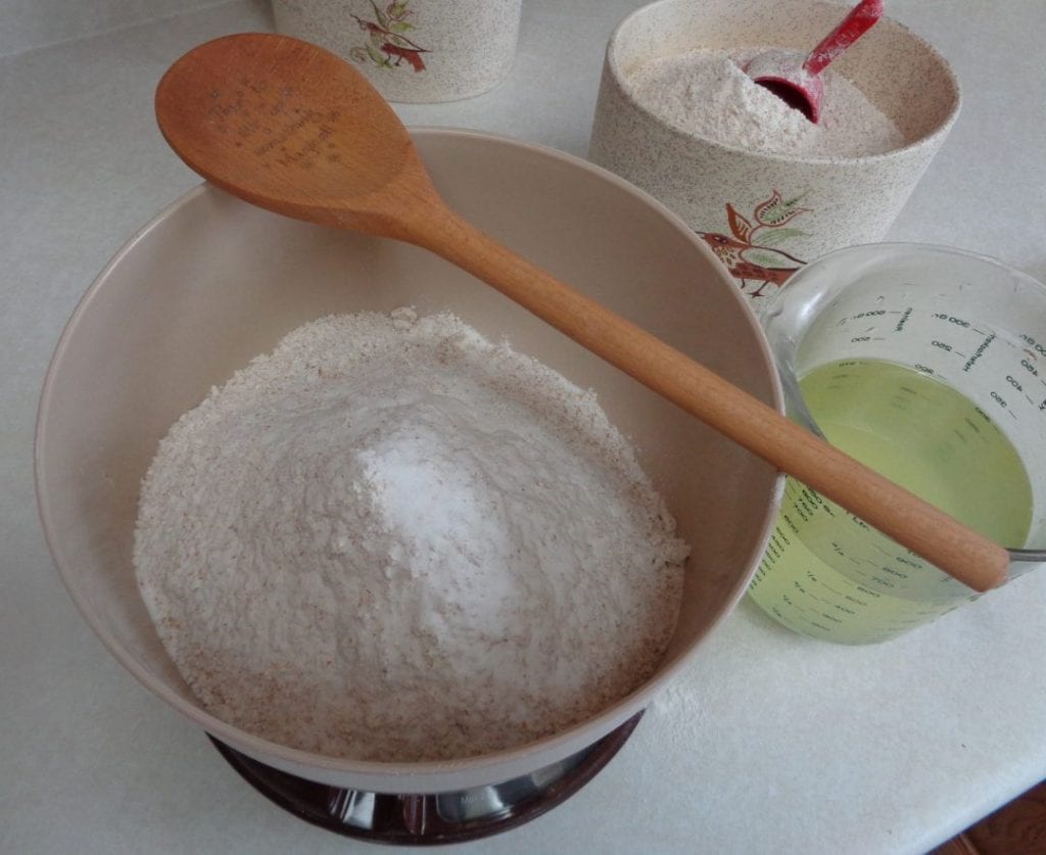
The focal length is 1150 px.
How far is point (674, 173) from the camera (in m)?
0.447
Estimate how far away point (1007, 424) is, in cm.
41.4
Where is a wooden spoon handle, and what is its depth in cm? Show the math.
Location: (722, 405)
Opposite edges: (417, 221), (1002, 581)
Span in pixels = sqrt((1002 - 417)^2 + (581 - 221)^2) = 687 px
Real span: about 21.2 cm
Depth = focal length * real span / span in pixels = 1150 * 21.2 / 687 = 35.5 cm
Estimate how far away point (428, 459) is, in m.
0.390
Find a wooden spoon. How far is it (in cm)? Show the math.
Location: (388, 190)
Opposite edges: (175, 65), (1003, 573)
Span in pixels = sqrt((1003 - 175)^2 + (573 - 65)^2) = 971 px
Real span: about 34.9 cm
Depth = focal length * real span / span in pixels = 1150 * 34.9 / 971 = 41.3 cm
